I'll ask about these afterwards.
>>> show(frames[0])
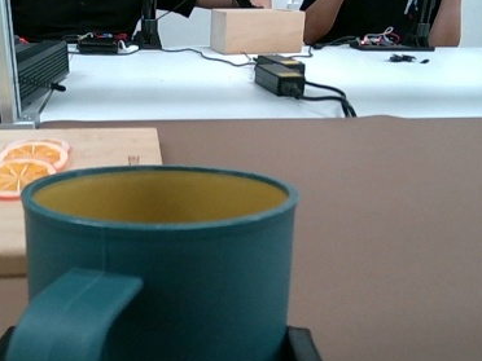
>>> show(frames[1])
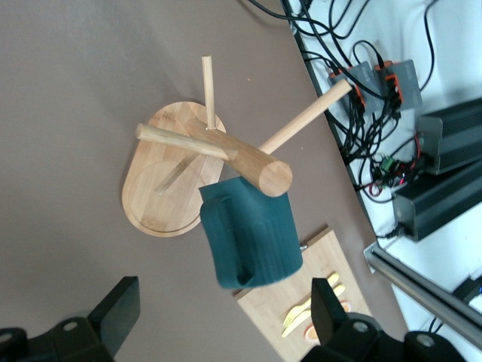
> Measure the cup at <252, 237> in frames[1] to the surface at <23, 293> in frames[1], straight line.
15.9 in
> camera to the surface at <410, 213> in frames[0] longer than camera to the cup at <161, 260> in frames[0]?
Yes
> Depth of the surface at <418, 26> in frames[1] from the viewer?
21.6 in
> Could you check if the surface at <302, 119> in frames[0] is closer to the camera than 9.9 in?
No
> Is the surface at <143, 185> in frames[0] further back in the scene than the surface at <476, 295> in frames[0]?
No
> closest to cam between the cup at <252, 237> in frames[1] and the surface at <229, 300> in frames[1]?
The cup at <252, 237> in frames[1]
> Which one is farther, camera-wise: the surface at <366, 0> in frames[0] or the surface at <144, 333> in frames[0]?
The surface at <366, 0> in frames[0]
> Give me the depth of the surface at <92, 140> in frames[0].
18.3 in
